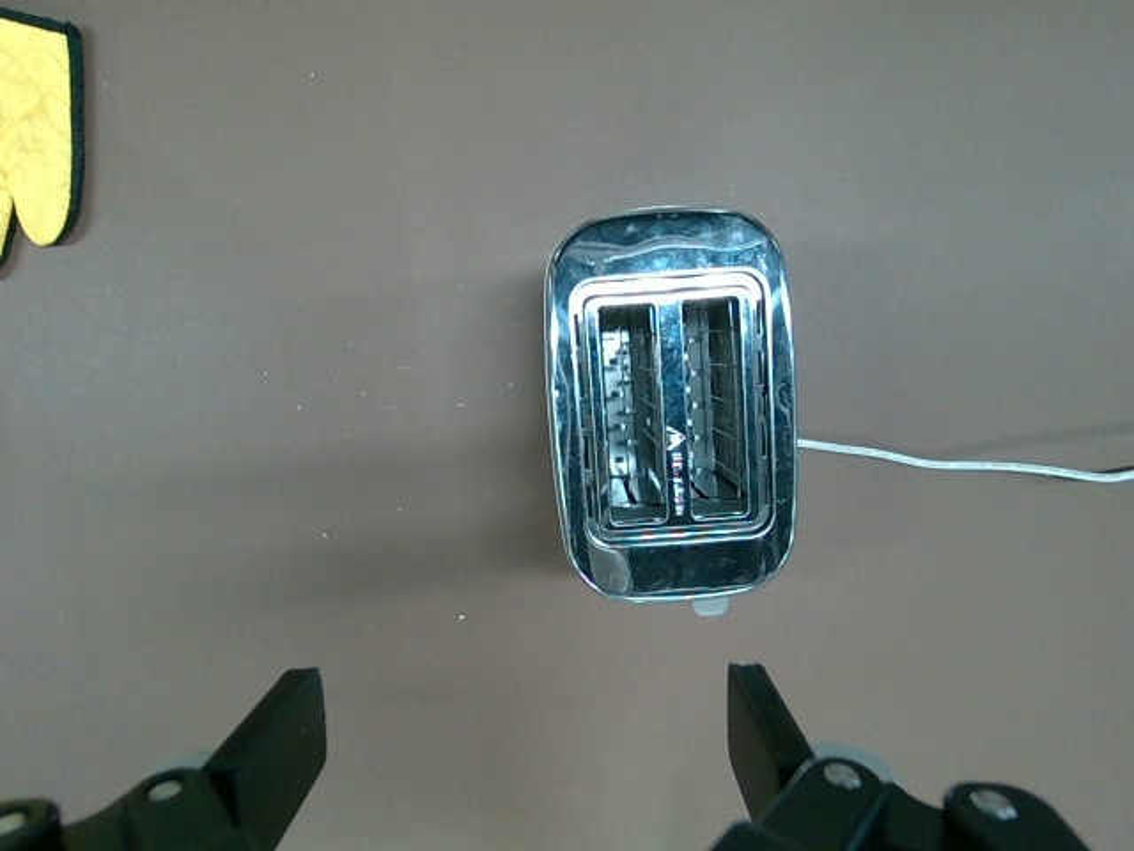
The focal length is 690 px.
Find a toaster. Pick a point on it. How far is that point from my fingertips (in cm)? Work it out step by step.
Where the fingertips would meet: at (526, 678), depth ≈ 16.4 cm
Toaster: at (667, 314), depth ≈ 42.5 cm
Ahead = object depth - fingertip depth = 42.5 - 16.4 = 26.1 cm
Right of the fingertips ≈ 7.0 cm
Down from the fingertips ≈ -13.0 cm
Total distance = √(ahead² + right² + down²) = √(26.1² + 7.0² + (-13.0)²) = 30.0 cm
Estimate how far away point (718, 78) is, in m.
0.58
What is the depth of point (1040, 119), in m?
0.58
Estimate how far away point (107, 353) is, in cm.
60.4
